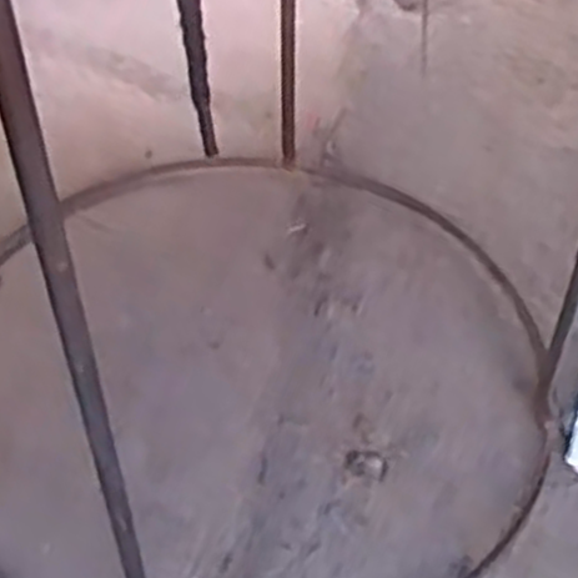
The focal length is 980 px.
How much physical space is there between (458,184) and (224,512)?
28.3 cm

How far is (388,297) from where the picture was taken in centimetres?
58.7

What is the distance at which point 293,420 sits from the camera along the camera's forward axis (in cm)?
53.2

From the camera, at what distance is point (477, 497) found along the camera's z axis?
0.50 meters

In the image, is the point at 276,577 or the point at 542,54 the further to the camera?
the point at 542,54

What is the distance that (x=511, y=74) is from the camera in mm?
727

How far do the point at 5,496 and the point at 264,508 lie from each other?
13.2cm

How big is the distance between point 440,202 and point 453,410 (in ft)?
0.54

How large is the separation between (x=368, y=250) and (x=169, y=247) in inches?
4.80

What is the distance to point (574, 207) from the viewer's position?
64.4 centimetres

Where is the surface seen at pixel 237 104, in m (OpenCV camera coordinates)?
(-0.035, -0.124, 0.703)

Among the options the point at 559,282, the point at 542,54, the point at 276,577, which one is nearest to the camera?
the point at 276,577

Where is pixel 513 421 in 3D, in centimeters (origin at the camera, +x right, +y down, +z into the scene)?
(12.2, 7.2, 52.9)

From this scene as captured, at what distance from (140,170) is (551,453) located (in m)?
0.31

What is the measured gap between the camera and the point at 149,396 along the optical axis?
531 mm

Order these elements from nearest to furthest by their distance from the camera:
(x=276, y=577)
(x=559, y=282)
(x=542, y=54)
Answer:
(x=276, y=577)
(x=559, y=282)
(x=542, y=54)

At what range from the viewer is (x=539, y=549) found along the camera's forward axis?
48.4cm

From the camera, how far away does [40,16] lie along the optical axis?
0.76 metres

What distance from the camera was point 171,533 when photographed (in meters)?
0.48

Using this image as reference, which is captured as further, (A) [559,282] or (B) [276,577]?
(A) [559,282]

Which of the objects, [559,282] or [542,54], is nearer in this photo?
[559,282]

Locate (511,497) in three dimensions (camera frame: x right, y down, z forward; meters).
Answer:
(0.116, 0.108, 0.500)

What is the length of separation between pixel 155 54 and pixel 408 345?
1.013 feet
